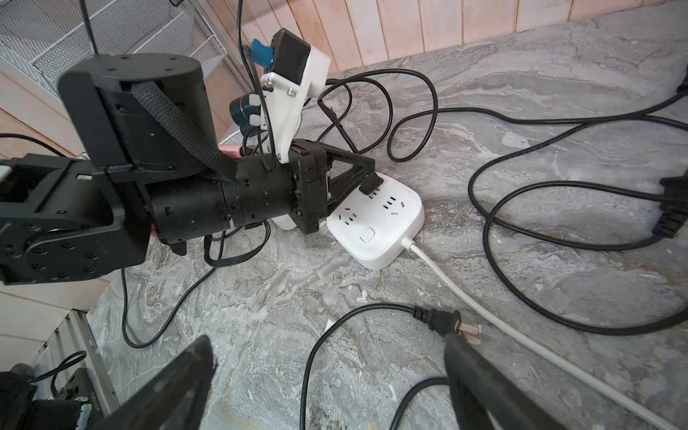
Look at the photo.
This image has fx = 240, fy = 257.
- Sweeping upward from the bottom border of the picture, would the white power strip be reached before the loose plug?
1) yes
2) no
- 2
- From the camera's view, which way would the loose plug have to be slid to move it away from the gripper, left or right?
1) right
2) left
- 1
